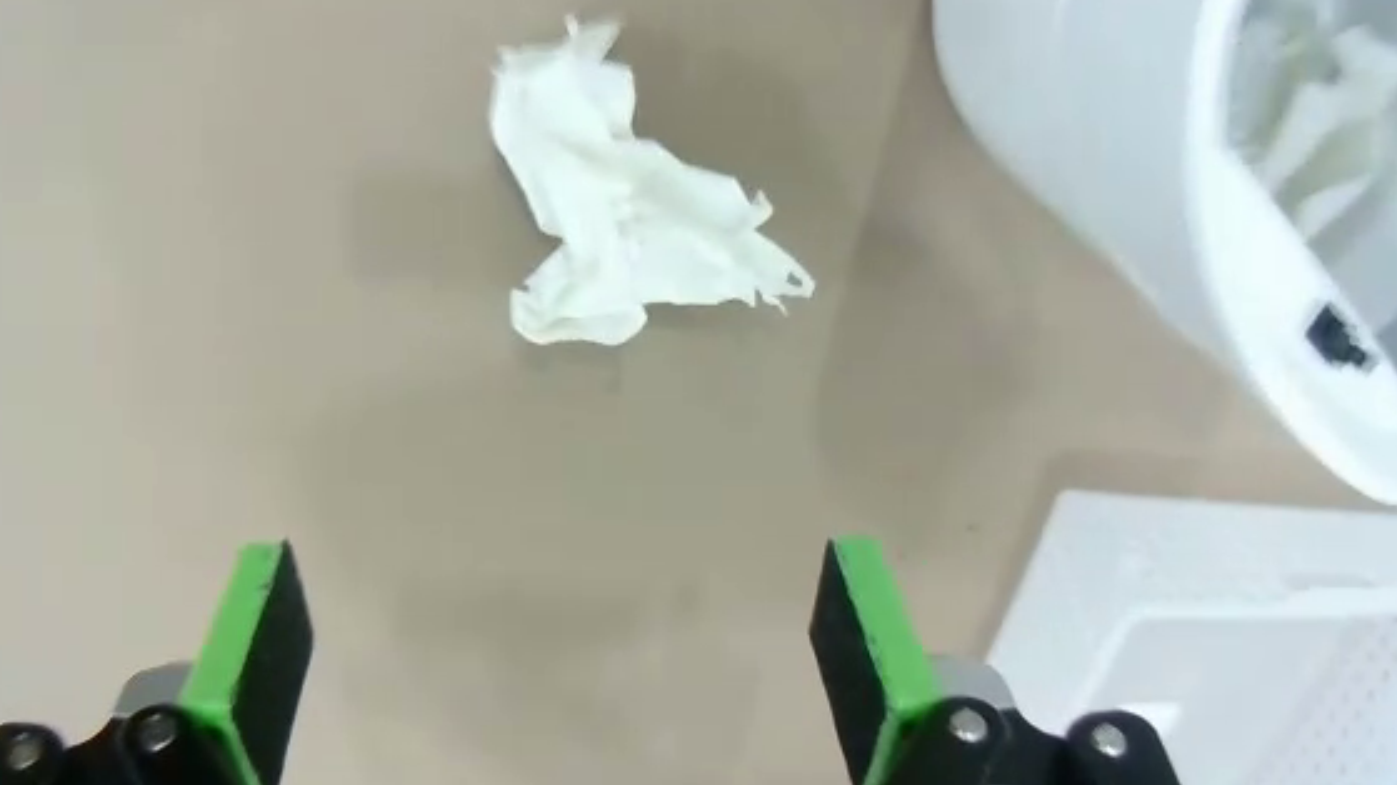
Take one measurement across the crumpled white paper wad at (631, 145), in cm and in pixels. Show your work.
Actual size ≈ 7.5 cm
Edge pixels: (607, 21), (662, 303)
Size in the image = √((662 − 607)² + (303 − 21)²) = 287 px
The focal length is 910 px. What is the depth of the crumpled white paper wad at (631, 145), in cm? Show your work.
Depth = focal length × actual size / size in the image = 910 × 7.5 / 287 = 23.8 cm
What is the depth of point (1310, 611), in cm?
21.6
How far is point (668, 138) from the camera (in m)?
0.239
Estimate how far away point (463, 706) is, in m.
0.334
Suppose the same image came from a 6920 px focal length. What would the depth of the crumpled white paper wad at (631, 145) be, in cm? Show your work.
Depth = focal length × actual size / size in the image = 6920 × 7.5 / 287 = 180.8 cm
